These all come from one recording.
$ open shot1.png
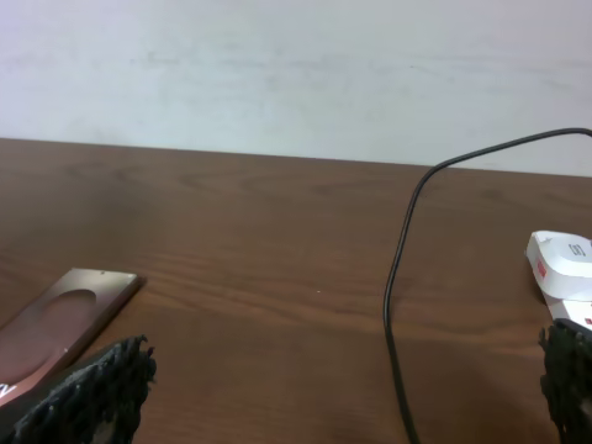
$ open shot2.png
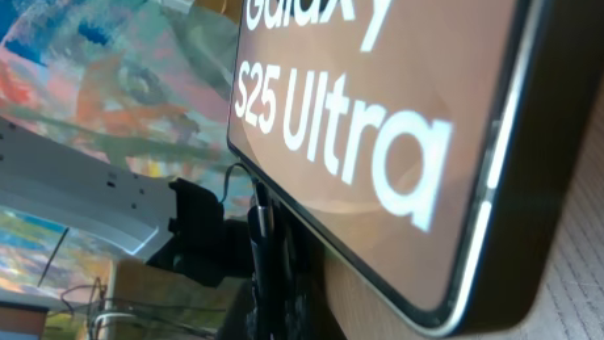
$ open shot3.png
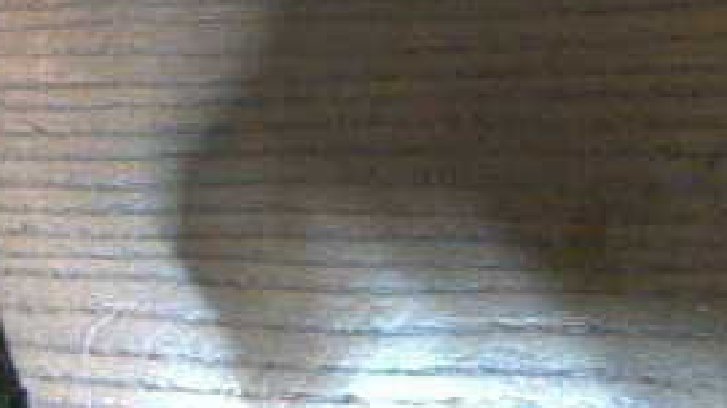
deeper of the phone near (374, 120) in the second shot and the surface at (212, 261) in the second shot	surface at (212, 261) in the second shot
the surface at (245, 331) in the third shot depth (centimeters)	13.0
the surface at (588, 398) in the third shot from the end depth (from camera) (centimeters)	6.9
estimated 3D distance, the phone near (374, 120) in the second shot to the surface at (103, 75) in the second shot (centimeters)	101.7
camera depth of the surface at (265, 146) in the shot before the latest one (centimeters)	8.2
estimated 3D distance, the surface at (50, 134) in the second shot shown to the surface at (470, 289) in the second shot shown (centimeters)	120.9
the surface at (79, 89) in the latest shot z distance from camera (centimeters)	12.9
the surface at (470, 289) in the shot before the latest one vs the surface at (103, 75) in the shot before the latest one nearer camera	surface at (470, 289) in the shot before the latest one
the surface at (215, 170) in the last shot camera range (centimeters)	12.7
